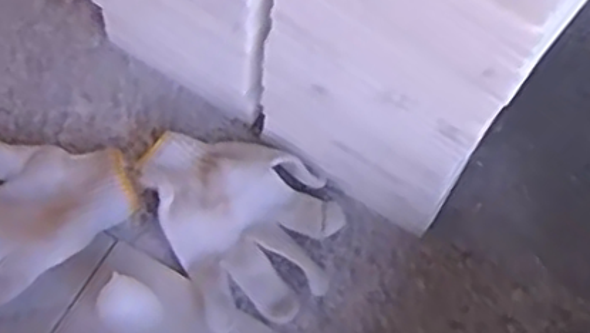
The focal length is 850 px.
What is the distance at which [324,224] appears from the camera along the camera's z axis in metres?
0.659

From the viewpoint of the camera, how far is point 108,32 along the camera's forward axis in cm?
72.0

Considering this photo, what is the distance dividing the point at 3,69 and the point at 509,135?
43.5 cm

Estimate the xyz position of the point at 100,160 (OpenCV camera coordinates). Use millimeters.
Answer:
(-153, -5, 657)

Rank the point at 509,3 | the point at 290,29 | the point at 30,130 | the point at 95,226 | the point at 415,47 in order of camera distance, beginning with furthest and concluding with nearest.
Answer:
the point at 30,130 → the point at 95,226 → the point at 290,29 → the point at 415,47 → the point at 509,3

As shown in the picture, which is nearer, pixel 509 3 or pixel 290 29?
pixel 509 3

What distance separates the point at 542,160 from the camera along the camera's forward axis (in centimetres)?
71.8

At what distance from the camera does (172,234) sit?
641 millimetres

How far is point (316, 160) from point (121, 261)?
0.170 metres

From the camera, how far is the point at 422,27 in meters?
0.459

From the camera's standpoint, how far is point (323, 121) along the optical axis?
633mm

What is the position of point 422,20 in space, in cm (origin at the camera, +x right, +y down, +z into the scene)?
(6.8, -7.8, 45.4)

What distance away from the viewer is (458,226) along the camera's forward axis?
2.278 feet

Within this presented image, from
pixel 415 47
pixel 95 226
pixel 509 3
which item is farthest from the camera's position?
pixel 95 226

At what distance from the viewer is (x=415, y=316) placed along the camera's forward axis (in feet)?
2.141

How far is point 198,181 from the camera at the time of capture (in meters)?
0.645

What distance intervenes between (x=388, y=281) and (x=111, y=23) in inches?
12.29

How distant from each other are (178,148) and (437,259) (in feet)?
0.721

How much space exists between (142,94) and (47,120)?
83 millimetres

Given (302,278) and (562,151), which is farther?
(562,151)

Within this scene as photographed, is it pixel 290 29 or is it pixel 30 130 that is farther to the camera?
pixel 30 130

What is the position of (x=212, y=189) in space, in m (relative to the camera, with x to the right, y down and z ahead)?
(-0.063, 0.018, 0.641)
